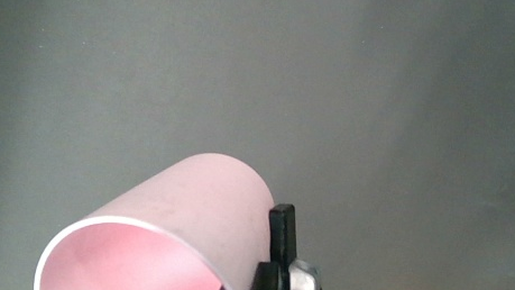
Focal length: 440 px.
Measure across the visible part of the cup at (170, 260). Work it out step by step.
Actual size ≈ 6.0 cm
Opposite edges: (68, 227), (251, 287)
Size in the image = √((251 - 68)² + (287 - 227)²) = 193 px
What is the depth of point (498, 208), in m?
0.611
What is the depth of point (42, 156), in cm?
61.9
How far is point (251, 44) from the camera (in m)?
0.532
